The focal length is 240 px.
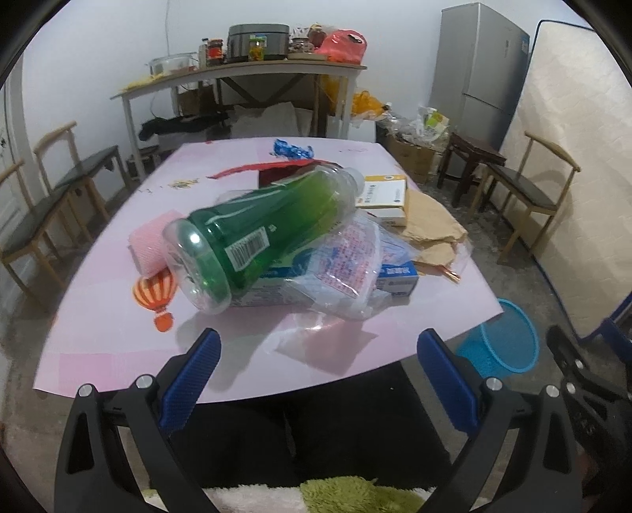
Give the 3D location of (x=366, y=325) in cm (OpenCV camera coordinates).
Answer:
(4.8, 5.7, 22.2)

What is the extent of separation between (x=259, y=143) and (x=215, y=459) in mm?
648

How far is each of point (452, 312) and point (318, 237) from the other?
6.66 inches

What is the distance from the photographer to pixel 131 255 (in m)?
0.263

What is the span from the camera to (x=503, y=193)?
1.277 m

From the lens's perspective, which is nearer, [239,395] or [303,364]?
[239,395]

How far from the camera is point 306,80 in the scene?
1360mm

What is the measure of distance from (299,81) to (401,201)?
5.438 ft

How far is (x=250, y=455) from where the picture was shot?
15.0cm

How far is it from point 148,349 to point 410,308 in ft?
0.868

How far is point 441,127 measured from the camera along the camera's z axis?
4.655ft

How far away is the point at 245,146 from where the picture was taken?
559 millimetres

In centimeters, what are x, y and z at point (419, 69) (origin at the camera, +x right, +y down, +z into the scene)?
(90.9, -172.8, 147.5)

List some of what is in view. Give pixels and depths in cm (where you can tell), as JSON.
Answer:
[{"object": "green bottle", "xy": [268, 233], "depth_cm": 16.1}, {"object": "table", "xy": [98, 347]}, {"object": "crinkly clear bag", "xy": [348, 272]}, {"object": "pink cloth", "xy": [147, 245], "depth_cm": 23.4}]

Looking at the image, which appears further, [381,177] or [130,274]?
[381,177]

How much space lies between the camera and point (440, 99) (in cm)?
148.4

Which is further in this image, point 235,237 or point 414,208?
point 414,208

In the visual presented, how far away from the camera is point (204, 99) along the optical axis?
1344mm
